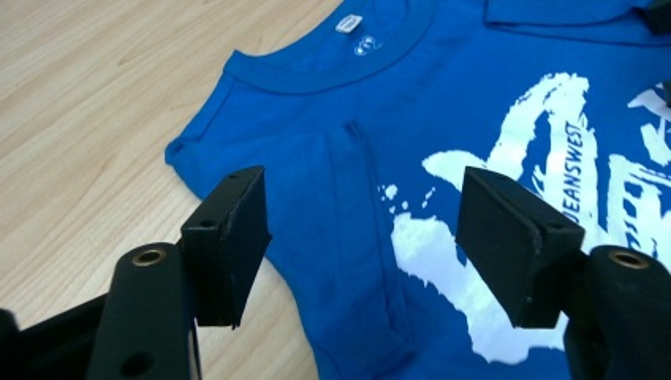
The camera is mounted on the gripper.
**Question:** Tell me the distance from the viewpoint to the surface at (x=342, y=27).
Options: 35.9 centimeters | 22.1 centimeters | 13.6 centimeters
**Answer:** 22.1 centimeters

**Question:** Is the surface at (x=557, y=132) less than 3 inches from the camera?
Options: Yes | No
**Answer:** No

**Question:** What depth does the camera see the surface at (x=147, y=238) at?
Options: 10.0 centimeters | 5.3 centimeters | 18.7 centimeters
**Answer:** 18.7 centimeters

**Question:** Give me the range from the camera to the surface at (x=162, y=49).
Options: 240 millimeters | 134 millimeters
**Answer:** 240 millimeters

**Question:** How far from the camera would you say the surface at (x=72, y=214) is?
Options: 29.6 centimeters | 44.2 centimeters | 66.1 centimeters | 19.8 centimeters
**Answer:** 19.8 centimeters

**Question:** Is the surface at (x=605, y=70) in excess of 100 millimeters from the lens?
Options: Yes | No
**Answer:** Yes

